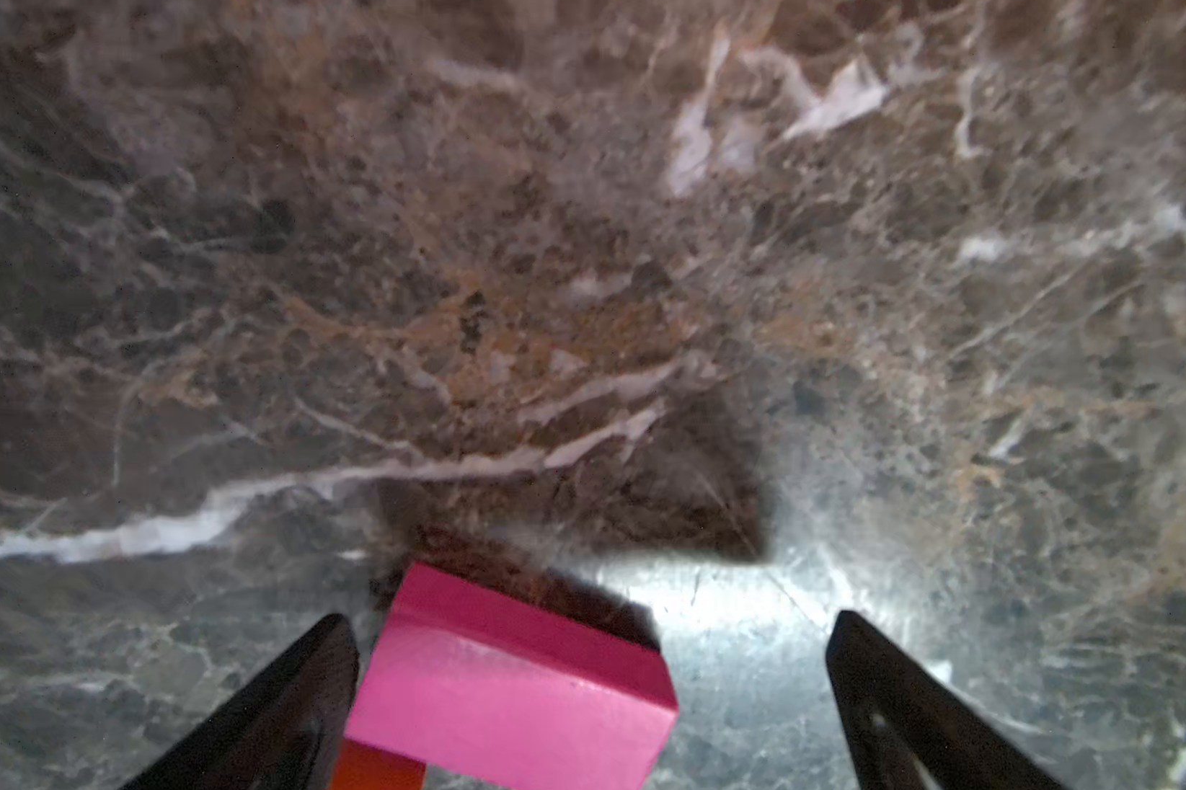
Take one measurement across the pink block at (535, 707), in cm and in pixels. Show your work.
Real span ~ 5.8 cm
Endpoints: (374, 647), (658, 753)
Span in the image = sqrt((658 - 374)**2 + (753 - 647)**2) = 303 px
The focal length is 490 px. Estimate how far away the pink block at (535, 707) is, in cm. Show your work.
Distance from the camera = focal length * real span / span in the image = 490 * 5.8 / 303 = 9.4 cm
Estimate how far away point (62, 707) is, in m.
0.105
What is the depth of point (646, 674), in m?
0.099
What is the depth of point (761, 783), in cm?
11.9
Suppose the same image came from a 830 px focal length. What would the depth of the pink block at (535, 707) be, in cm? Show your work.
Distance from the camera = focal length * real span / span in the image = 830 * 5.8 / 303 = 15.9 cm
